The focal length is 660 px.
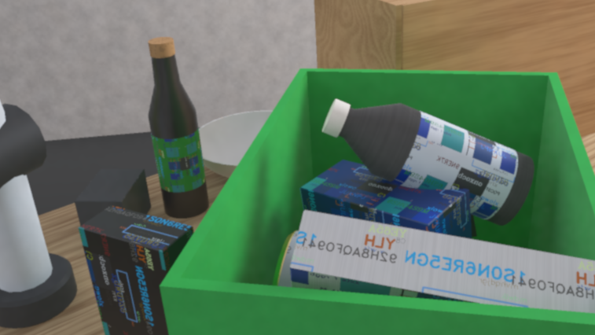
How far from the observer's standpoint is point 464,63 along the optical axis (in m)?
0.856

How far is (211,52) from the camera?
2.912 meters

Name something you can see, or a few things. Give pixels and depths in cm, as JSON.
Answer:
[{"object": "bottle", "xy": [435, 156], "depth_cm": 53.7}]

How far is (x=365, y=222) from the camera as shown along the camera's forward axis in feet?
1.274

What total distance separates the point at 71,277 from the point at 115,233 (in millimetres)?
245

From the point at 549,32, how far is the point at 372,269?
65.8 centimetres

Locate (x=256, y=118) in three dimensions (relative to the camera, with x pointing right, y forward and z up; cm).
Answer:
(-6.5, 105.7, 7.8)

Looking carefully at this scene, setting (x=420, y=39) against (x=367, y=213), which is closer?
(x=367, y=213)

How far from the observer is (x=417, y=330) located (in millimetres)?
356

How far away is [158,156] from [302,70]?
0.246m

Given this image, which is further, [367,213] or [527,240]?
[527,240]

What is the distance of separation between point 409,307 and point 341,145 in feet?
1.288

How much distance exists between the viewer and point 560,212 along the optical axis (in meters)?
0.545

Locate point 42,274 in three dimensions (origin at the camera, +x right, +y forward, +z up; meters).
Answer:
(-0.269, 0.704, -0.113)

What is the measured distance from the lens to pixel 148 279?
510 millimetres

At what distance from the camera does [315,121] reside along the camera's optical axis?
0.724m

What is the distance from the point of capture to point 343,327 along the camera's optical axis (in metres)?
0.366
